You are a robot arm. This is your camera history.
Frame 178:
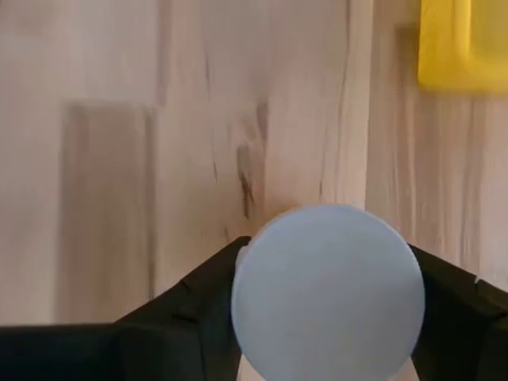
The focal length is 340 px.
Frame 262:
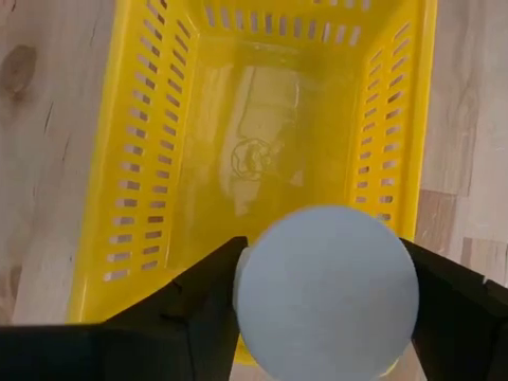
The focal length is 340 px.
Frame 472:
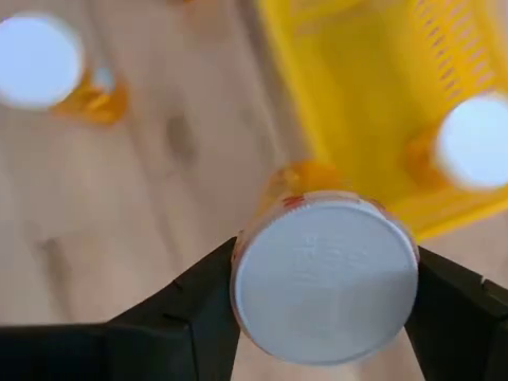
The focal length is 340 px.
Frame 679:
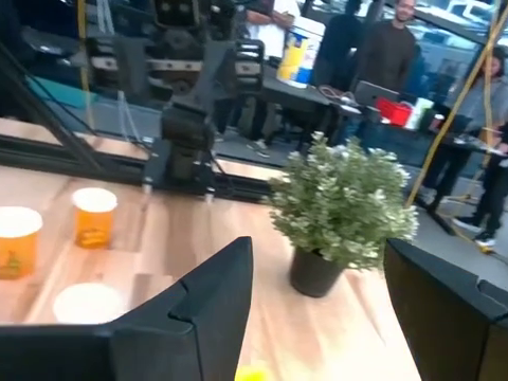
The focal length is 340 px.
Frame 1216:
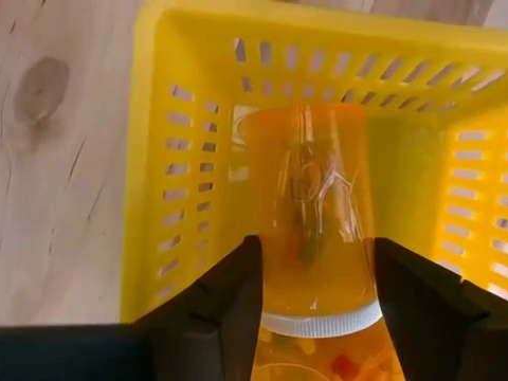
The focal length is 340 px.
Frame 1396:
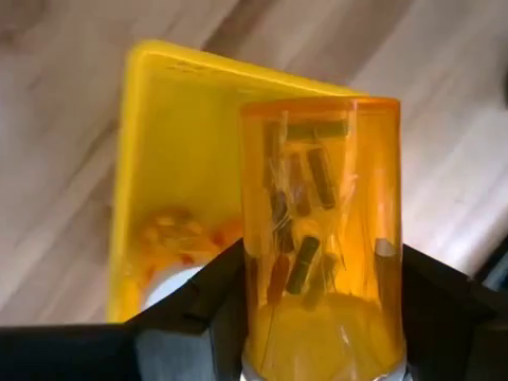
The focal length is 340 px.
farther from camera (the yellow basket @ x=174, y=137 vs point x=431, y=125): Point x=431, y=125.
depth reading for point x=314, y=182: 6.8 centimetres.
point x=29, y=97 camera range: 16.4 centimetres.
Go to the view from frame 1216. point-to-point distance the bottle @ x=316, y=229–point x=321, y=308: 2.3 centimetres.
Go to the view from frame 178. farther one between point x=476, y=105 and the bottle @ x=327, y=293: Point x=476, y=105.
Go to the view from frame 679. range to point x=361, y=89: 254.2 centimetres.
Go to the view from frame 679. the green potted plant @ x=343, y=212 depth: 38.9 centimetres.
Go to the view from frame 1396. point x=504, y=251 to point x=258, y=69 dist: 40.5 centimetres.
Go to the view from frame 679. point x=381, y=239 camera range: 38.2 centimetres.
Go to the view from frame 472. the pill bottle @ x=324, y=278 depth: 8.0 centimetres.
